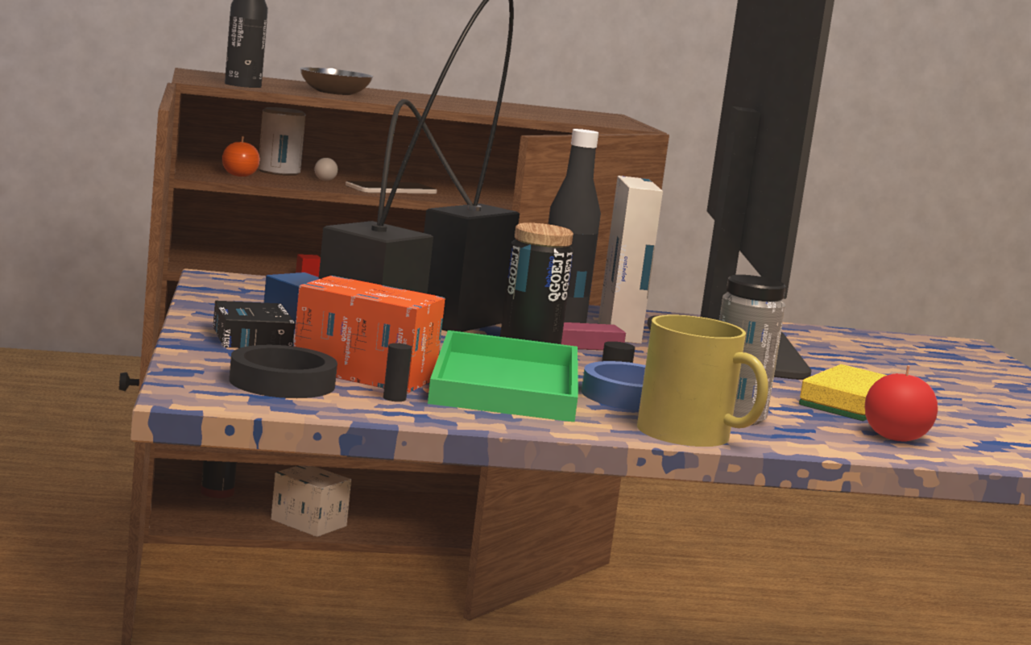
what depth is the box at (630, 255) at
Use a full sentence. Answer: The camera sees the box at (630, 255) at a depth of 1.79 m.
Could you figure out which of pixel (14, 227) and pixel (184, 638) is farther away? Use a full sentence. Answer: In this photo, of pixel (14, 227) and pixel (184, 638), the more distant one is pixel (14, 227).
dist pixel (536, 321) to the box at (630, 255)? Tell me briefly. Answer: Straight-line distance, pixel (536, 321) to the box at (630, 255): 0.17 m.
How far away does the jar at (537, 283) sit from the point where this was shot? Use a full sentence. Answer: The jar at (537, 283) is at a depth of 1.67 m.
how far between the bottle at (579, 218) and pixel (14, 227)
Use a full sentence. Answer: Measured in 3D, the distance from the bottle at (579, 218) to pixel (14, 227) is 2.27 m.
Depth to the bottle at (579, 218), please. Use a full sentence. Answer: The bottle at (579, 218) has a depth from the camera of 1.81 m.
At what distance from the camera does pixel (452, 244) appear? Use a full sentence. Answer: Relative to the camera, pixel (452, 244) sits at a depth of 1.74 m.
